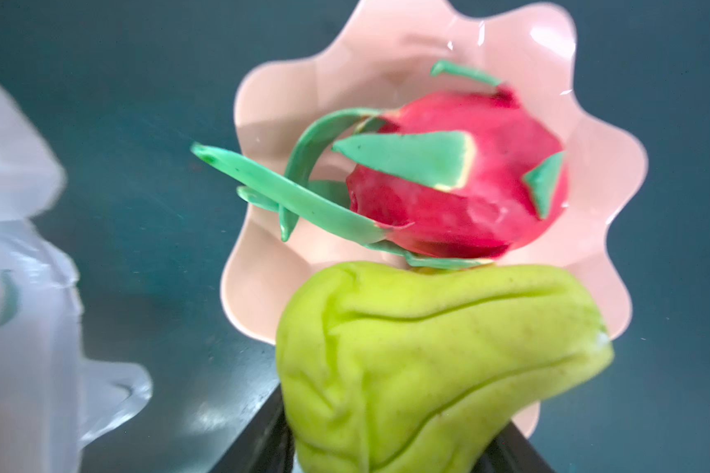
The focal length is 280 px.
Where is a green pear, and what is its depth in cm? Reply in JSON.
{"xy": [414, 357], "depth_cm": 7.1}
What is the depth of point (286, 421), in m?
0.085
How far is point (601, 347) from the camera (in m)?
0.072
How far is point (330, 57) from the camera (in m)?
0.170
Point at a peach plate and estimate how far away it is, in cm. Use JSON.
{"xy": [403, 31], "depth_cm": 16.7}
